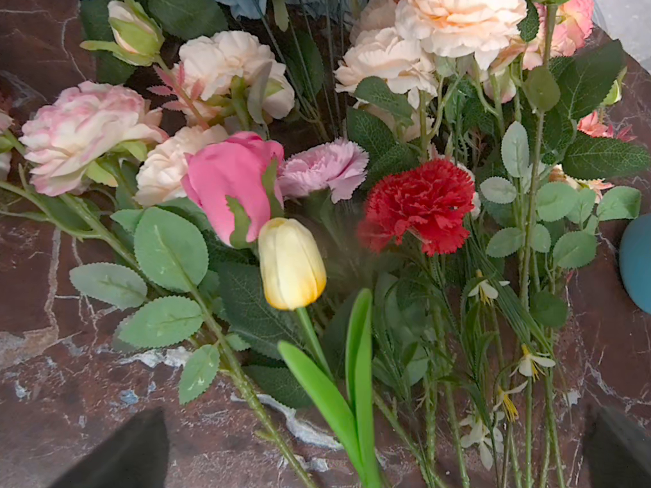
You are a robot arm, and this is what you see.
### Please check if the fingers are aligned to the red carnation within 20 mm. Format: JSON
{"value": false}

### Please check if the fingers are aligned to the deep pink rosebud near [227, 167] within 30 mm. Format: JSON
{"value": false}

### Please check if the fingers are aligned to the yellow tulip near [291, 260] within 39 mm. Format: JSON
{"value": false}

### what depth is the red carnation at
Give it in millimetres. Format: JSON
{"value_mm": 248}

